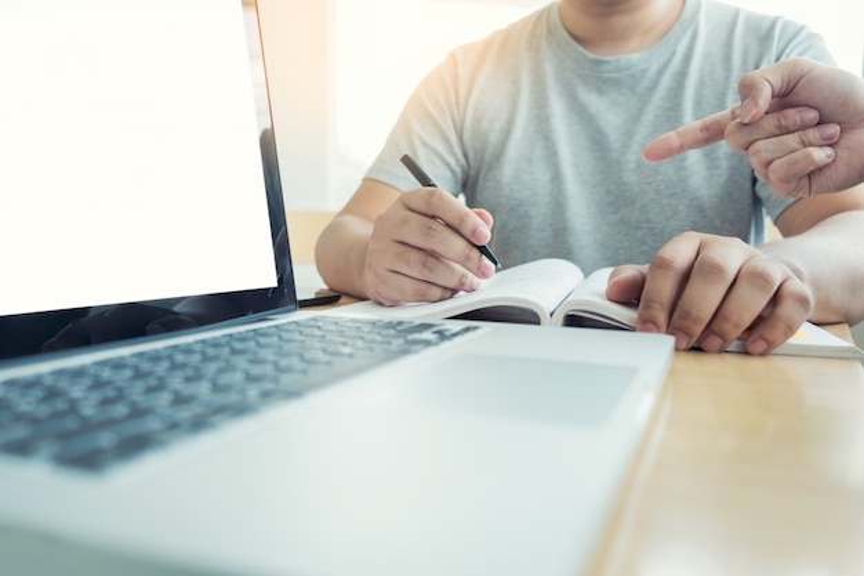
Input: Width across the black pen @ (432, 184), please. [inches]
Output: 0.4 in
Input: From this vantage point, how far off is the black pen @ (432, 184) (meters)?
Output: 0.681 m
